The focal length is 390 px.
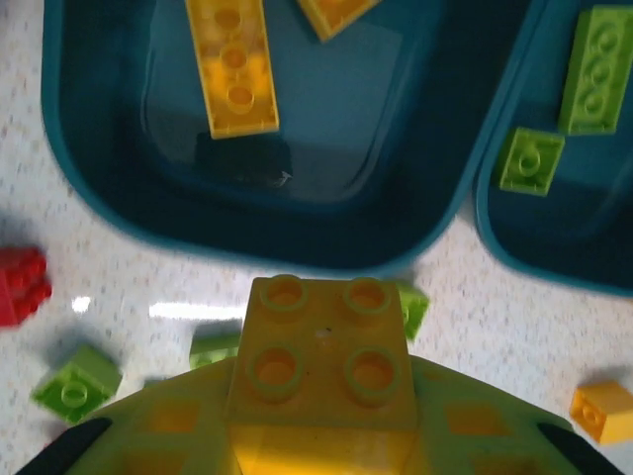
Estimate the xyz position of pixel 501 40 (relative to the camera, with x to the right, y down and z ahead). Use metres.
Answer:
(0.076, -0.080, 0.156)

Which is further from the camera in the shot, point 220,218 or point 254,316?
point 220,218

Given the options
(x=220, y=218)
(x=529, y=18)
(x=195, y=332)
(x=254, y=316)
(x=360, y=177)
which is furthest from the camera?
(x=195, y=332)

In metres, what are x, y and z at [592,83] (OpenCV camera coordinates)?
(0.156, -0.086, 0.215)

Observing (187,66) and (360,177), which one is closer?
(187,66)

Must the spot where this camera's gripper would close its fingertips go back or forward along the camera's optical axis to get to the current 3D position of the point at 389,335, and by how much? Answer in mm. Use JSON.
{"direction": "back", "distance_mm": 18}

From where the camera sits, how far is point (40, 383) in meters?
0.231

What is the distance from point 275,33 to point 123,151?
9.2 cm

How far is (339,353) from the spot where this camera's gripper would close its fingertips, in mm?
25

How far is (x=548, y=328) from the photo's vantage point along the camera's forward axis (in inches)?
11.52

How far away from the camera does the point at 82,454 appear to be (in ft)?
0.173

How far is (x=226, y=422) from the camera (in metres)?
0.061

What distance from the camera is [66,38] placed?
0.123m

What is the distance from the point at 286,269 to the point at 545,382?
27.1 cm

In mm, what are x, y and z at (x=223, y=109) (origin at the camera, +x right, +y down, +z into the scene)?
(-43, -59, 176)

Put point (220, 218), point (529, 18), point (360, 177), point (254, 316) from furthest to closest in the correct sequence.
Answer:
1. point (360, 177)
2. point (220, 218)
3. point (529, 18)
4. point (254, 316)

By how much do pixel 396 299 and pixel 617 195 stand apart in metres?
0.257

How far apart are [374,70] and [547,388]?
0.951ft

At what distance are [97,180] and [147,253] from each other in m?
0.080

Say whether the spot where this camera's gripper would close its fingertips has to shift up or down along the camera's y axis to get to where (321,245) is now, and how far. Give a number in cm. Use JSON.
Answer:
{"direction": "up", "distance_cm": 3.0}

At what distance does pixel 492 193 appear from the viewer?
239 mm

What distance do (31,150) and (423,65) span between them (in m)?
0.204

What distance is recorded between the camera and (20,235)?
201mm

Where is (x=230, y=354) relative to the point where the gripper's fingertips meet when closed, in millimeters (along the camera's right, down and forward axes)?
(-52, 36, 136)

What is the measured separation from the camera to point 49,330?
8.72 inches

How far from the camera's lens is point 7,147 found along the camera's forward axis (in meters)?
0.187
